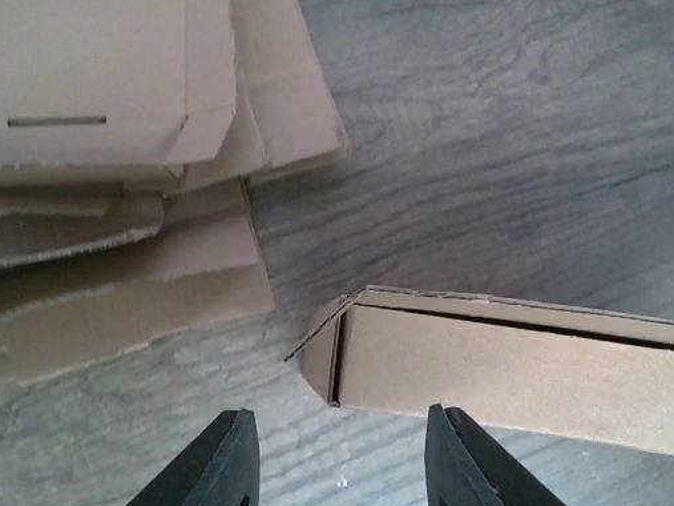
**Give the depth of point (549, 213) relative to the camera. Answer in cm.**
Its depth is about 30.2 cm.

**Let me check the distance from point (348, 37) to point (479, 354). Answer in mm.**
Approximately 229 mm.

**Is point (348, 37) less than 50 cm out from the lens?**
Yes.

